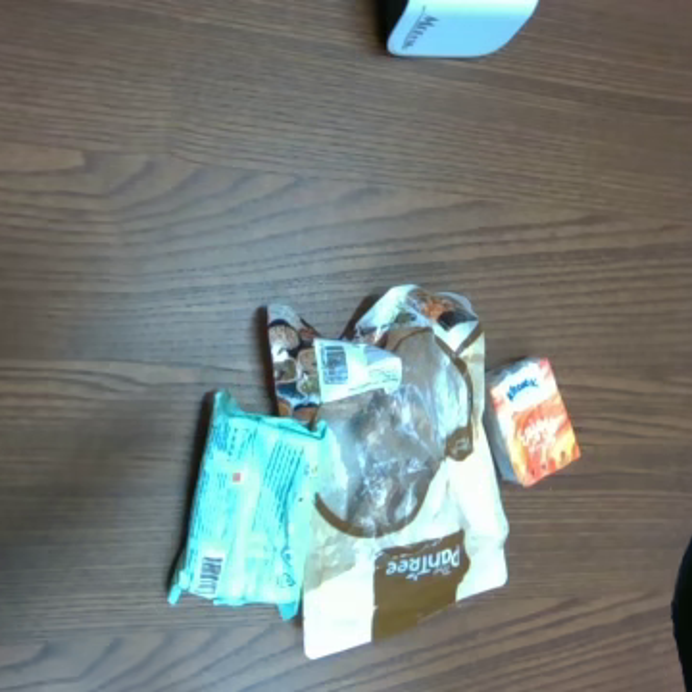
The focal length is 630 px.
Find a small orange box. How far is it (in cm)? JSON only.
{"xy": [531, 433], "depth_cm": 41.3}
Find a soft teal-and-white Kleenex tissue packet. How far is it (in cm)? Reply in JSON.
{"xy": [248, 535], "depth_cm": 36.3}
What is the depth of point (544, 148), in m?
0.45
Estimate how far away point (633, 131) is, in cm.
47.1
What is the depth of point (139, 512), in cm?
36.9
